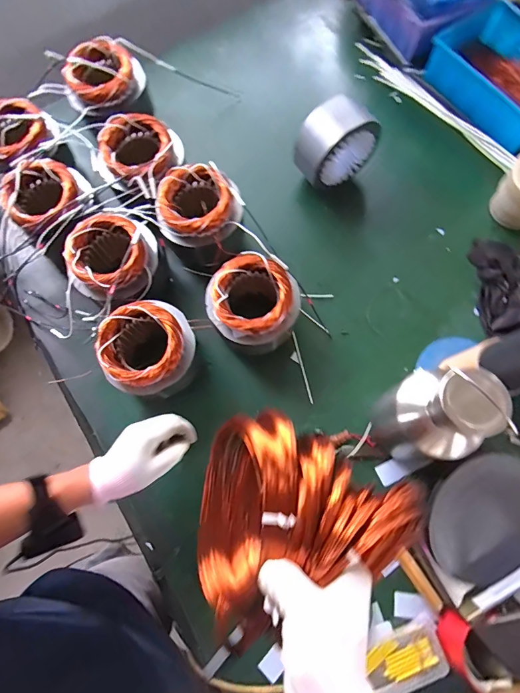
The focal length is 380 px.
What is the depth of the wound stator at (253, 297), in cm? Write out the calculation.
Endpoints: (253, 252), (253, 355)
Physical span ≈ 17.9 cm
Span in pixels = 355 - 252 = 103 px
Depth = focal length · physical span / span in pixels = 380 · 17.9 / 103 = 66.0 cm
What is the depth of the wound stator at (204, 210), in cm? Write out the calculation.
Endpoints: (155, 205), (243, 205)
Physical span ≈ 15.7 cm
Span in pixels = 243 - 155 = 88 px
Depth = focal length · physical span / span in pixels = 380 · 15.7 / 88 = 67.8 cm
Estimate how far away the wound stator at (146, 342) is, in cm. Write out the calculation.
Endpoints: (94, 346), (197, 346)
Physical span ≈ 17.2 cm
Span in pixels = 197 - 94 = 103 px
Depth = focal length · physical span / span in pixels = 380 · 17.2 / 103 = 63.5 cm
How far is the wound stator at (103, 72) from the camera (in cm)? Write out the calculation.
Endpoints: (62, 77), (146, 77)
Physical span ≈ 16.3 cm
Span in pixels = 146 - 62 = 84 px
Depth = focal length · physical span / span in pixels = 380 · 16.3 / 84 = 73.7 cm
